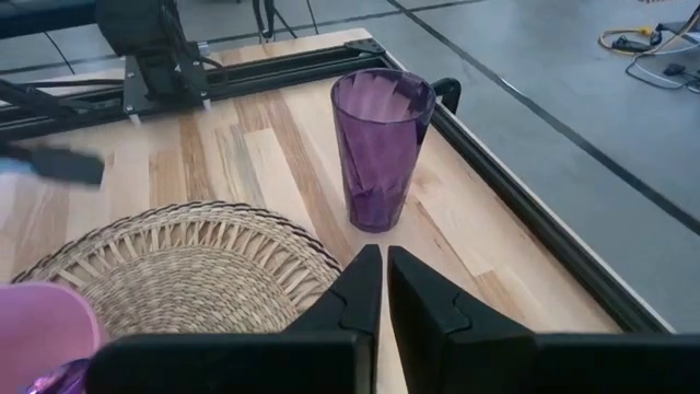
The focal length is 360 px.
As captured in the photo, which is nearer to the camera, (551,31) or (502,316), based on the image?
(502,316)

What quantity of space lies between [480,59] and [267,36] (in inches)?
67.18

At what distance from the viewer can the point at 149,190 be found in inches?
17.04

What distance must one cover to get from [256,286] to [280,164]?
18.1 centimetres

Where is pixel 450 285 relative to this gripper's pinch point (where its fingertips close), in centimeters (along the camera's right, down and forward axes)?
(1.1, 0.0, -3.1)

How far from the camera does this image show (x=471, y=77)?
91.91 inches

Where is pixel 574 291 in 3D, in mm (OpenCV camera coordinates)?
(216, 88, 339)

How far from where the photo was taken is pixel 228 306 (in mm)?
325

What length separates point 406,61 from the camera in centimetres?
247.6

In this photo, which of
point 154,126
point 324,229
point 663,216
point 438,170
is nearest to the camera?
point 324,229

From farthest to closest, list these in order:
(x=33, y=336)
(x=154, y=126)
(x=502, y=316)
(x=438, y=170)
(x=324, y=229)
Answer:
(x=154, y=126) → (x=438, y=170) → (x=324, y=229) → (x=33, y=336) → (x=502, y=316)

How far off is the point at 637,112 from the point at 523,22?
1326 mm

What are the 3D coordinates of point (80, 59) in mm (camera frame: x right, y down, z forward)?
(-1836, -952, 2376)

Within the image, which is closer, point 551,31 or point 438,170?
point 438,170

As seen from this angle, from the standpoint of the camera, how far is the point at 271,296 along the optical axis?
13.12 inches

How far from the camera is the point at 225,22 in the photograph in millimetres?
2906

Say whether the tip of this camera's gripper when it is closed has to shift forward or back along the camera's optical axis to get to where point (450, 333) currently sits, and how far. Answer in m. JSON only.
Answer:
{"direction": "back", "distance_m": 0.051}

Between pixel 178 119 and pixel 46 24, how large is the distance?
0.457 m

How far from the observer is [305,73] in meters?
0.603

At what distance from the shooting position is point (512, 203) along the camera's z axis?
0.412m

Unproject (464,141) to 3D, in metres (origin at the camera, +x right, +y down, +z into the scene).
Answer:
(0.155, -0.080, 0.483)

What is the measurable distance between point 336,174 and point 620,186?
5.808ft

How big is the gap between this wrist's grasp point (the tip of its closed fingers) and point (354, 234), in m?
0.279

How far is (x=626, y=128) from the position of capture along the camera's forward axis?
6.469ft

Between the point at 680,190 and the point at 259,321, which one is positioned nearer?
the point at 259,321

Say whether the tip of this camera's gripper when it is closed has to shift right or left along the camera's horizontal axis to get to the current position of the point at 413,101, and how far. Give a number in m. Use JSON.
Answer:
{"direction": "right", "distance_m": 0.047}

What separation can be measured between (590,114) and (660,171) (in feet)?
1.640
